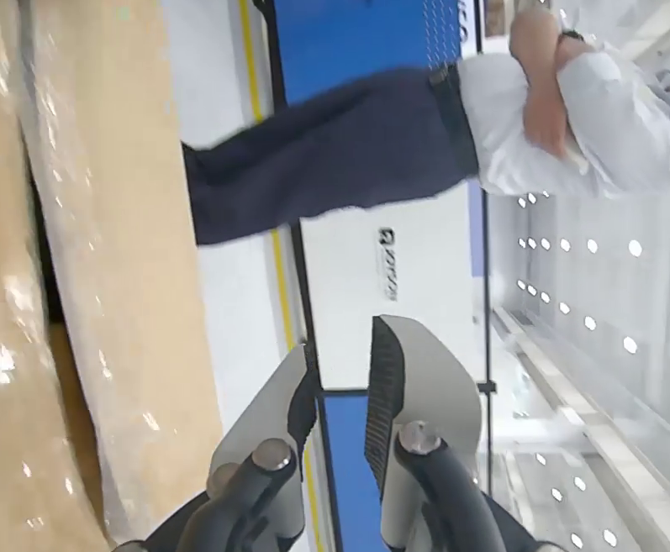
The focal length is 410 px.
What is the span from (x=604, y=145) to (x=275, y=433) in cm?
86.3

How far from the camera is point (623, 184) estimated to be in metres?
0.752

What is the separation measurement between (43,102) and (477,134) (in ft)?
2.621

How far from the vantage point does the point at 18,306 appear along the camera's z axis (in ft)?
0.520

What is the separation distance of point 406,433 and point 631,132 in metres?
0.860

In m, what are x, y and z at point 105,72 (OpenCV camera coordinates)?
(-0.115, -0.099, 0.215)

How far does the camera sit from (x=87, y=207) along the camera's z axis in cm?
19.4

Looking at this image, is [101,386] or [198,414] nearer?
[101,386]

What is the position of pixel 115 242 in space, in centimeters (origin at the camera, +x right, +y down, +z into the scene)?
(-10.9, -1.4, 20.8)

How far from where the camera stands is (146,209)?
9.13 inches

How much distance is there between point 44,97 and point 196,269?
0.387 ft

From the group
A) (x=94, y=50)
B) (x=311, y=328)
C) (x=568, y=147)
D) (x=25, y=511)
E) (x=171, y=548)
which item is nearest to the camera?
(x=171, y=548)

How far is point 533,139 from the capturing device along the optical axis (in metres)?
0.796

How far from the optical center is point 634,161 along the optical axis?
0.720 metres

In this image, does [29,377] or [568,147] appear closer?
[29,377]

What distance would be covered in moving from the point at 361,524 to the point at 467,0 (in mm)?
2949

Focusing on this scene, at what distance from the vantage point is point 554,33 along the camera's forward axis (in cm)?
77.0

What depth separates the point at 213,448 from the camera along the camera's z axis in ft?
0.868

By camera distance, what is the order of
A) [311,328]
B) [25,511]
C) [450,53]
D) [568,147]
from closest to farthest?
[25,511] → [568,147] → [450,53] → [311,328]

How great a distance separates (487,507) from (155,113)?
261mm

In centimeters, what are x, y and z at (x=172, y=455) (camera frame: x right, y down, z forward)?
(-9.5, 10.5, 22.6)

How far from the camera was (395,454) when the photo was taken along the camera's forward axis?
0.077m

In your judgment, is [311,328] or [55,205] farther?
[311,328]
